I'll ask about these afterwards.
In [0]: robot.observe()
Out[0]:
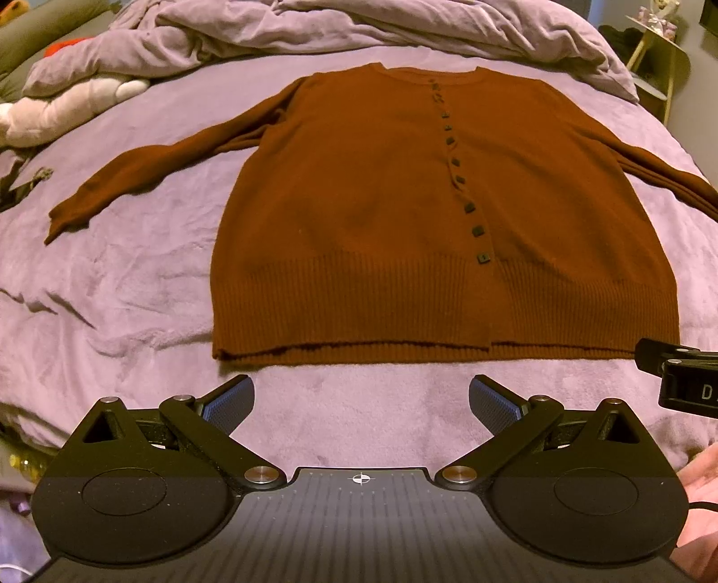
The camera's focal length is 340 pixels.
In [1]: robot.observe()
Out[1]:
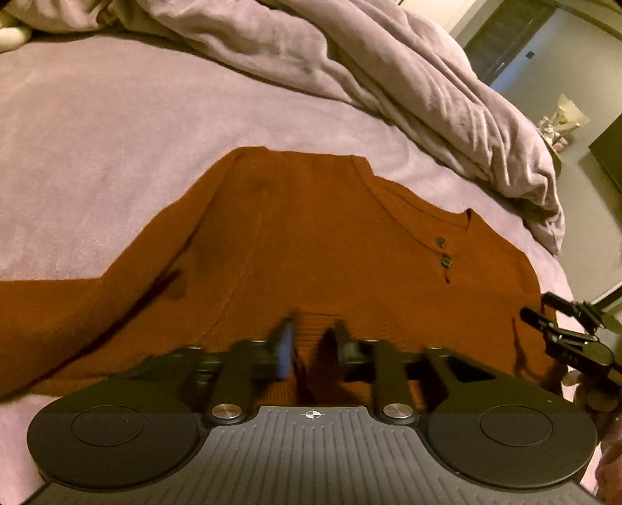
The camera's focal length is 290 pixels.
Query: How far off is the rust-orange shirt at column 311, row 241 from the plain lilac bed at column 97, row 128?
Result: 21.3 cm or so.
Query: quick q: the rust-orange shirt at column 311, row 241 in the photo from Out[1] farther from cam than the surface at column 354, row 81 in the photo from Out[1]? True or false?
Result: false
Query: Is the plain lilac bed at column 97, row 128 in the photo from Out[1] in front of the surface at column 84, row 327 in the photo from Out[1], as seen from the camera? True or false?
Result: false
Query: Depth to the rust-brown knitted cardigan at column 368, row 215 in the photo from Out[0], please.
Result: Its depth is about 28.3 cm.
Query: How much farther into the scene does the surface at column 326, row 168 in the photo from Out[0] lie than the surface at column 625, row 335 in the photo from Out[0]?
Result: About 8.5 cm.
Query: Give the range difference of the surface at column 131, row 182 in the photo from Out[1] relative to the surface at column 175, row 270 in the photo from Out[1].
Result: Depth difference is 2.6 cm.
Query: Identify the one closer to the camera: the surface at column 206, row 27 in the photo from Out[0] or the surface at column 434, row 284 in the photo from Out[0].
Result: Looks like the surface at column 434, row 284 in the photo from Out[0].
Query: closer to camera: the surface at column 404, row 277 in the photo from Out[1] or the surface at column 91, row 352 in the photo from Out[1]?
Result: The surface at column 91, row 352 in the photo from Out[1].
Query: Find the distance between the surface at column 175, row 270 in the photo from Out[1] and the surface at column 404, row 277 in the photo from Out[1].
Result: Estimated: 16.7 cm.
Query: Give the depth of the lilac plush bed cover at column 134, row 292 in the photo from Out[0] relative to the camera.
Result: Its depth is about 27.0 cm.
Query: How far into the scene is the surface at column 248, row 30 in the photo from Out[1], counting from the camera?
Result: Depth: 30.5 cm.
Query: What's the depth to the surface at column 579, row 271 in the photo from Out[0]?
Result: Approximately 24.5 cm.
